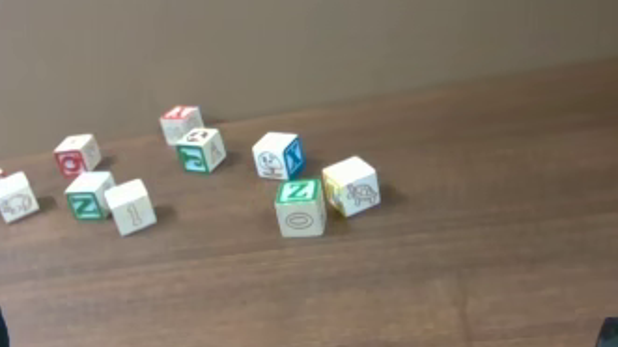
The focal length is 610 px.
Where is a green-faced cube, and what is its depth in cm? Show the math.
Position in the image: (299, 208)
Endpoints: (300, 181), (300, 235)
Size in pixels = 235 − 181 = 54 px
Real size ≈ 3.9 cm
Depth = focal length × real size / size in pixels = 610 × 3.9 / 54 = 44.1 cm
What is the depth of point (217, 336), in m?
0.365
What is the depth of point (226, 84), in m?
0.635
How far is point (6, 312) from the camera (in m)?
0.424
